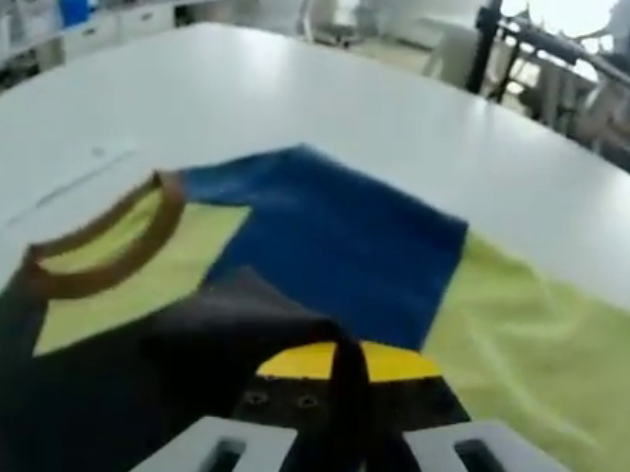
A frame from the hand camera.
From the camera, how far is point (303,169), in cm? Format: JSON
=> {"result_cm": 24.0}
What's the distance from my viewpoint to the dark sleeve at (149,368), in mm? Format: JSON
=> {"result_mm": 130}
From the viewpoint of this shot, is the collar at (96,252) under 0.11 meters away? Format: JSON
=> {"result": false}
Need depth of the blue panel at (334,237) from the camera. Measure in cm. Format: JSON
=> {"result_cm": 19.6}
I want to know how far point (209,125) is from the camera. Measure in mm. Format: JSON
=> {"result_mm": 302}
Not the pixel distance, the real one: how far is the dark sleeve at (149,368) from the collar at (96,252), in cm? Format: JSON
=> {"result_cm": 8.9}
